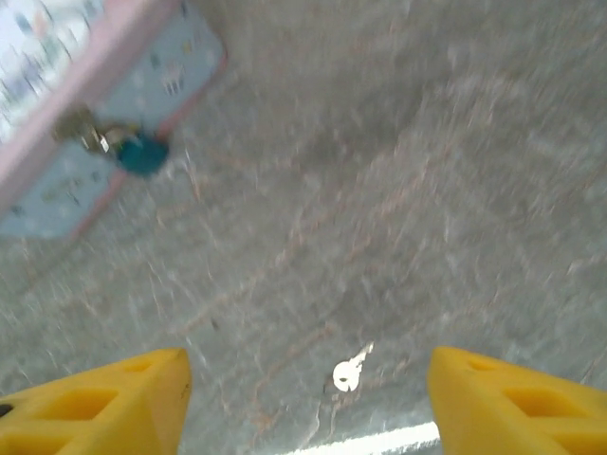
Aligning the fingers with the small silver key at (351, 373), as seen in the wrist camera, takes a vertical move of 0.09 meters down.
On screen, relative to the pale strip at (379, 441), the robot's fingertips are higher.
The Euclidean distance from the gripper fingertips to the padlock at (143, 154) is 0.18 meters.
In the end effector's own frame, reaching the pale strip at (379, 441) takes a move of 0.04 meters to the right, 0.12 meters down and 0.06 meters forward.
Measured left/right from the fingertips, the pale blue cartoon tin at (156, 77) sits 0.08 meters to the left.
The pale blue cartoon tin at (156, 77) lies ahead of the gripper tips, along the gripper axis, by 0.15 meters.
